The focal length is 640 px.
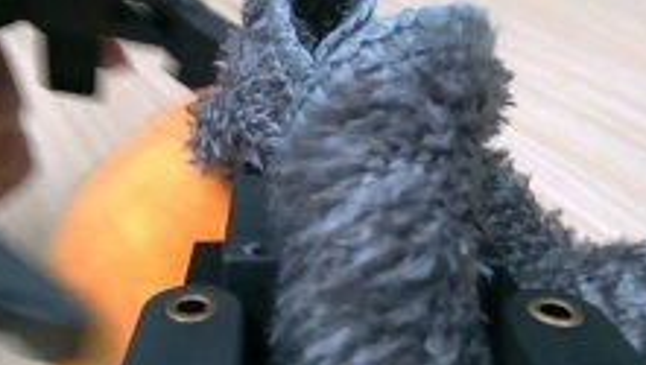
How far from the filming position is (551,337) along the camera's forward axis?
6.8 centimetres

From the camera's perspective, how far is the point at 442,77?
76 mm

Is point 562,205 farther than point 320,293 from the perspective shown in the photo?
Yes

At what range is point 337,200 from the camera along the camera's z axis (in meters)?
0.072

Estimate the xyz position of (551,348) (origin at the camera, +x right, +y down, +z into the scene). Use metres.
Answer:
(0.022, 0.017, 0.066)

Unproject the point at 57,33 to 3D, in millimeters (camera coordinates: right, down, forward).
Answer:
(-74, -42, 171)

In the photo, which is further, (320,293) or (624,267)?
(624,267)

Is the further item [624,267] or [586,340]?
[624,267]

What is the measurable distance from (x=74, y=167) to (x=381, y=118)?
0.979 ft

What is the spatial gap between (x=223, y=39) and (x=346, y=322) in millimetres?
114

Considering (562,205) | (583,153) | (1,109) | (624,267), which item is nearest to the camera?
(624,267)

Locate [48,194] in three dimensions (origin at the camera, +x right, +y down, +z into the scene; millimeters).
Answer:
(-144, 6, 322)

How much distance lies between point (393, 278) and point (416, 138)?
0.017 m

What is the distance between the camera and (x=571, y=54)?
364 mm

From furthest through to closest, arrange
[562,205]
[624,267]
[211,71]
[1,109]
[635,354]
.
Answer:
[562,205]
[1,109]
[211,71]
[624,267]
[635,354]

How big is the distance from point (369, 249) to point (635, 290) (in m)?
0.048

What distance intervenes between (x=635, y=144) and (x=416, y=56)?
26.3cm

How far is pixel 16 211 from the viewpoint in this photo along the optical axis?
313mm

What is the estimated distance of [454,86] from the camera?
77 millimetres

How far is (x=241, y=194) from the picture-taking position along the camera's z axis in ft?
0.284

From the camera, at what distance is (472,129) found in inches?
3.13

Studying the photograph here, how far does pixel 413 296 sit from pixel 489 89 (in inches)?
1.24

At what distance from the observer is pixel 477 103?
81 millimetres
